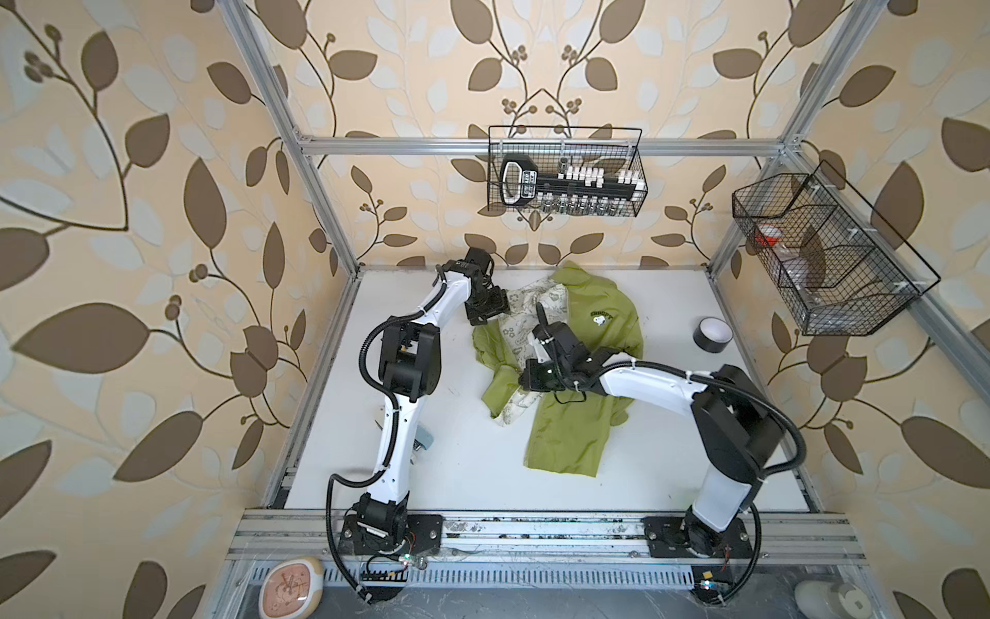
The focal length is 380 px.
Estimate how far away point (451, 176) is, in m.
1.010
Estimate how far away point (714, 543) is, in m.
0.650
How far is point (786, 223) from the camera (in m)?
0.897
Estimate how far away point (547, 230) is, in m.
1.151
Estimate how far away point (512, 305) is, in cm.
111.9
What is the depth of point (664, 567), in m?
0.729
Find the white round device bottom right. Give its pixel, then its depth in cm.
(821, 599), 63.8 cm
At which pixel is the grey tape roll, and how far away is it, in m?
(712, 335), 1.077 m
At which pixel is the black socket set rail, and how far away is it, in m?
(567, 189), 0.858 m
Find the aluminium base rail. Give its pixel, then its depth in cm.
(263, 535), 77.0 cm
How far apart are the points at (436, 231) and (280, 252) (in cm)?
41.6
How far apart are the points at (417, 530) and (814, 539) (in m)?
0.800
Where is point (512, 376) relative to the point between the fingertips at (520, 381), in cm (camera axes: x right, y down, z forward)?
-1.8, -1.1, -0.2
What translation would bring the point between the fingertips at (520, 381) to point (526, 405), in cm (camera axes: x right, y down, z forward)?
1.6, 6.4, 2.4
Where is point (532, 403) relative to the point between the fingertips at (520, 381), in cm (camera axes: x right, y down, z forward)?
3.1, 6.1, 3.5
